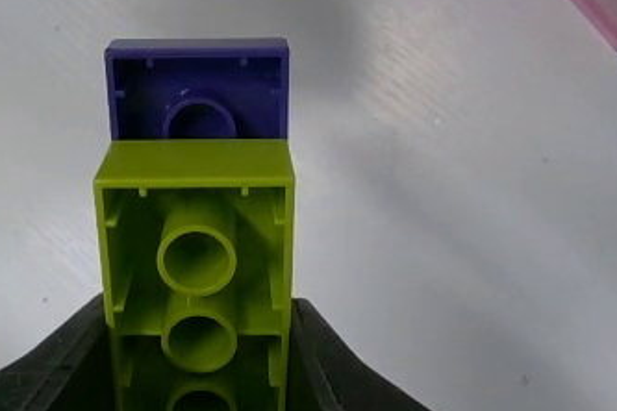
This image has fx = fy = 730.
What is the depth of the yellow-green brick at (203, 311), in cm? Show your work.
Physical size ≈ 3.1 cm
Opposite edges: (106, 311), (289, 311)
Size in the image = 289 - 106 = 183 px
Depth = focal length · physical size / size in the image = 730 · 3.1 / 183 = 12.4 cm
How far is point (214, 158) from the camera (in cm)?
11.9
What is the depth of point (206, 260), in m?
0.122
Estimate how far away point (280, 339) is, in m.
0.126
